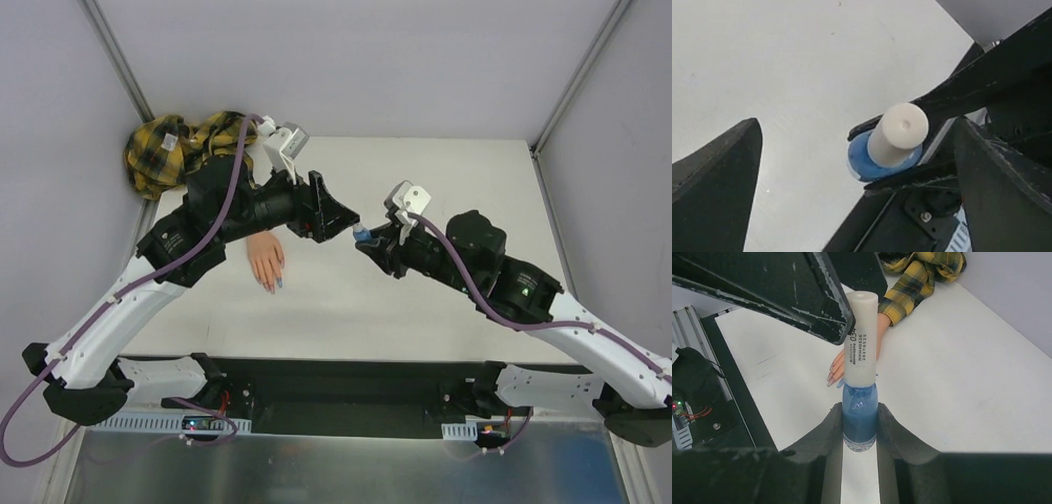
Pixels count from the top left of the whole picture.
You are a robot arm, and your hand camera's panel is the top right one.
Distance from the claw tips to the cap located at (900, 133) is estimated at 0.04 metres.
